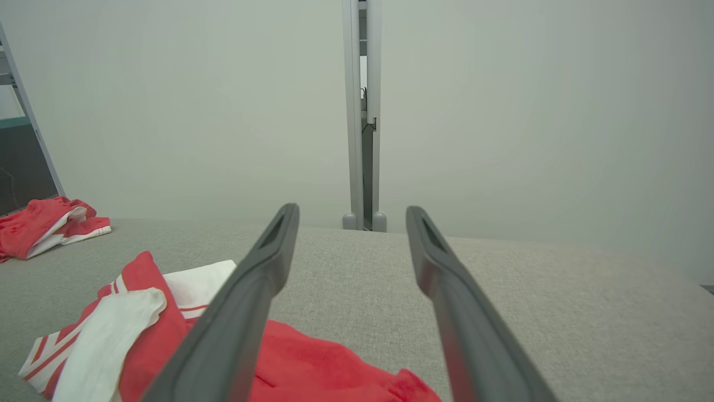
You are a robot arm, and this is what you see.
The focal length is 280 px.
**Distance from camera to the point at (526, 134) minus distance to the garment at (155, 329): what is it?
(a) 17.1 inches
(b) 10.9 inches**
(a)

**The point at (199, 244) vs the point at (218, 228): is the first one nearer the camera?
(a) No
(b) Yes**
(b)

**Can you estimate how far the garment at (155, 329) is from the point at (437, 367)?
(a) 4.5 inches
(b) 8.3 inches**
(b)

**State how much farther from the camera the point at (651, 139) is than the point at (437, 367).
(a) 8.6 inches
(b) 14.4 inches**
(b)

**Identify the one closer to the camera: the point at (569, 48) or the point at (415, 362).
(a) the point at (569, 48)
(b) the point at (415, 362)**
(b)

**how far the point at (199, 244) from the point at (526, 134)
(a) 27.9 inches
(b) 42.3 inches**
(a)

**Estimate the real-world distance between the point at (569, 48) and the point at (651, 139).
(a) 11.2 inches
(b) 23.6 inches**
(a)

